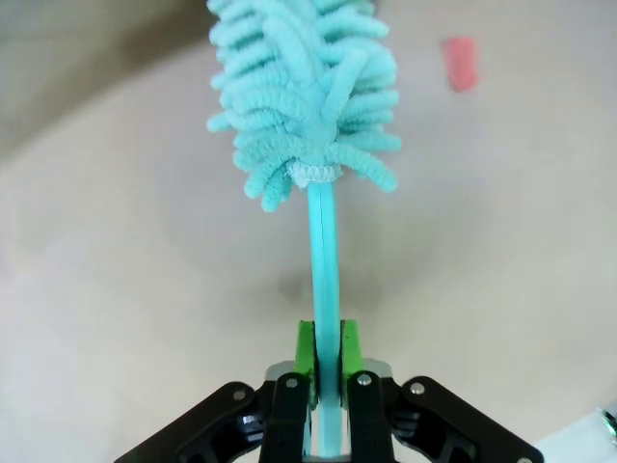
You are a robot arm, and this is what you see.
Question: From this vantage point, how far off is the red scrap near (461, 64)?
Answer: approx. 18.5 centimeters

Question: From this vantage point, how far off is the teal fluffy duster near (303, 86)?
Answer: approx. 11.8 centimeters

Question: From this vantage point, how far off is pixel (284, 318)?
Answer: approx. 23.3 centimeters

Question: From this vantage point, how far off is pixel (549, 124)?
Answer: approx. 18.9 centimeters

